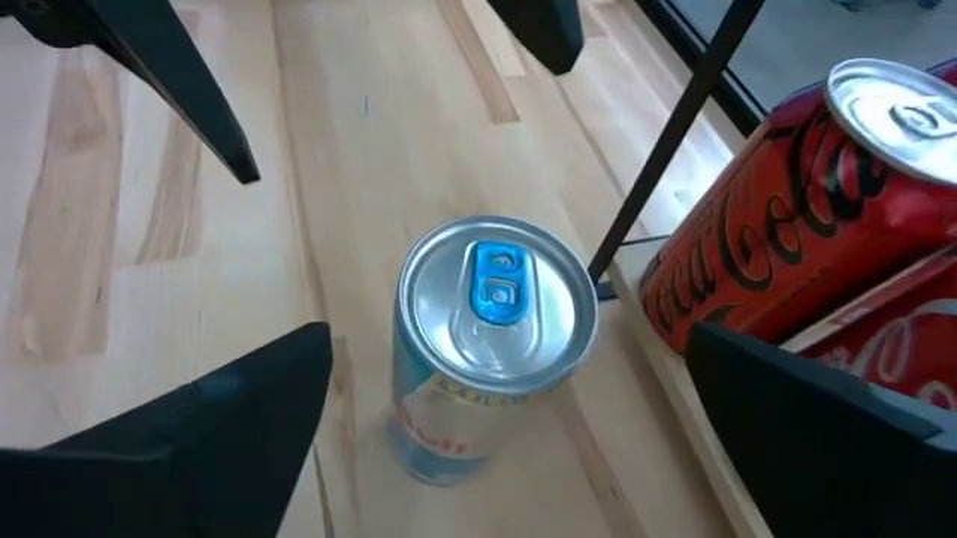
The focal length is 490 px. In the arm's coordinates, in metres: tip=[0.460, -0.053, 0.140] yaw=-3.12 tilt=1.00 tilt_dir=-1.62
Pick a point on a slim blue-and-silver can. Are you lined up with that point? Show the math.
Slim blue-and-silver can: pixel (497, 304)
Going straight down, the gripper lands at: (513, 364)
Offset right in the picture ≈ -0.005 m
Offset up in the picture ≈ 0.015 m
Picture right, in the arm's axes = (cos(yaw), sin(yaw)) = (cos(-3.12), sin(-3.12)) = (-1.000, -0.022)
Picture up, in the arm's axes = (-sin(yaw), cos(yaw)) = (0.022, -1.000)
Move = offset right * picture right + offset up * picture up = -0.005 * (-1.000, -0.022) + 0.015 * (0.022, -1.000) = (0.005, -0.015) m
Goal = tip + move = (0.460, -0.053) + (0.005, -0.015) = (0.465, -0.068) m
Length of the move = sqrt(0.005^2 + (-0.015)^2) = 0.016 m
Lined up (within 0.02 m)? 0.016 < 0.02, so yes
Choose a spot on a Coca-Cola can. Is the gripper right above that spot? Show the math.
Coca-Cola can: pixel (826, 208)
Going straight down, the gripper lands at: (513, 364)
Offset right in the picture ≈ 0.091 m
Offset up in the picture ≈ 0.046 m
Picture right, in the arm's axes = (cos(yaw), sin(yaw)) = (cos(-3.12), sin(-3.12)) = (-1.000, -0.022)
Picture up, in the arm's axes = (-sin(yaw), cos(yaw)) = (0.022, -1.000)
Move = offset right * picture right + offset up * picture up = 0.091 * (-1.000, -0.022) + 0.046 * (0.022, -1.000) = (-0.090, -0.048) m
Goal = tip + move = (0.460, -0.053) + (-0.090, -0.048) = (0.370, -0.101) m
Length of the move = sqrt((-0.090)^2 + (-0.048)^2) = 0.102 m
Lined up (within 0.02 m)? 0.102 >= 0.02, so no
